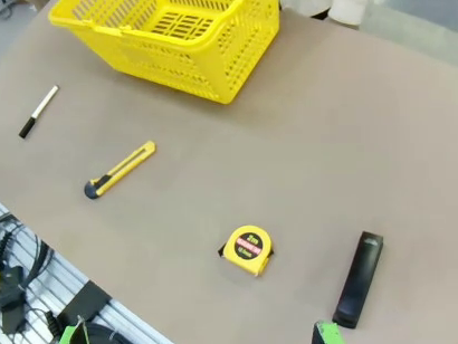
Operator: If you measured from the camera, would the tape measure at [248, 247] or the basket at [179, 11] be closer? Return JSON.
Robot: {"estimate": "tape measure"}
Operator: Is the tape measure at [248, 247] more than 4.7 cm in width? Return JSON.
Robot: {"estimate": true}
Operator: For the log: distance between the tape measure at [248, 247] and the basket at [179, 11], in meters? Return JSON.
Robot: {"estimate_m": 0.53}
